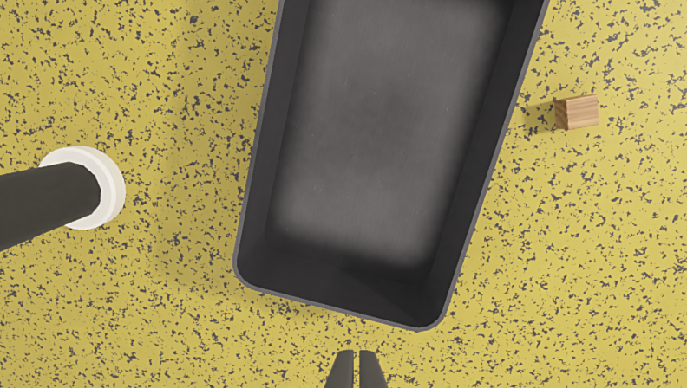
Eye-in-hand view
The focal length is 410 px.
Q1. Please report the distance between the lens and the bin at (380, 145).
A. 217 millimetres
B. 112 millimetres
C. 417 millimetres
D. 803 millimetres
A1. C. 417 millimetres

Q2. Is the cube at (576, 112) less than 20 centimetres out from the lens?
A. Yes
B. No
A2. B. No

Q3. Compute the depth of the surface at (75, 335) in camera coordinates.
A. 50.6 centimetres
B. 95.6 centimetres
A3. A. 50.6 centimetres

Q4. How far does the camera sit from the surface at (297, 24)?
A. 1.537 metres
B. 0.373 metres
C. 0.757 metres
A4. B. 0.373 metres

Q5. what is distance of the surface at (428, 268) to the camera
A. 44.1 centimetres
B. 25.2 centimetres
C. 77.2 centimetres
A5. A. 44.1 centimetres

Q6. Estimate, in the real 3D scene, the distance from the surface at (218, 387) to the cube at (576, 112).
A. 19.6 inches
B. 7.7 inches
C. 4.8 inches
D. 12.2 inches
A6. A. 19.6 inches

